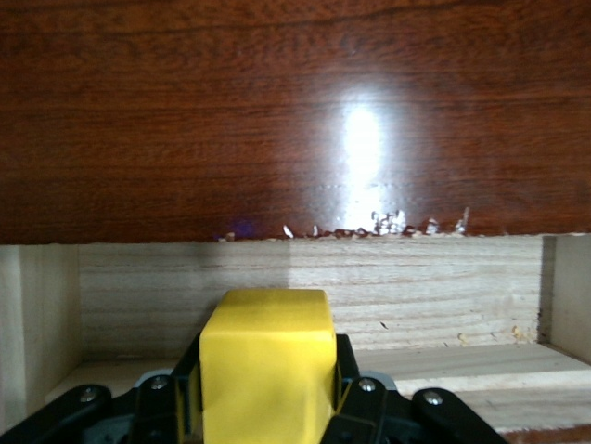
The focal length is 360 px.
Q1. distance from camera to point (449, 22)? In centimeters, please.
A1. 13.8 centimeters

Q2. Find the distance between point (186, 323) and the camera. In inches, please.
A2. 8.6 inches

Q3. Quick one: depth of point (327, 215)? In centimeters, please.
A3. 13.5 centimeters

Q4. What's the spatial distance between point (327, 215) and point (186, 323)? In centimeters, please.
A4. 13.1 centimeters

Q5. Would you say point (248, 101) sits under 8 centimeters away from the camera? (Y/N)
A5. N

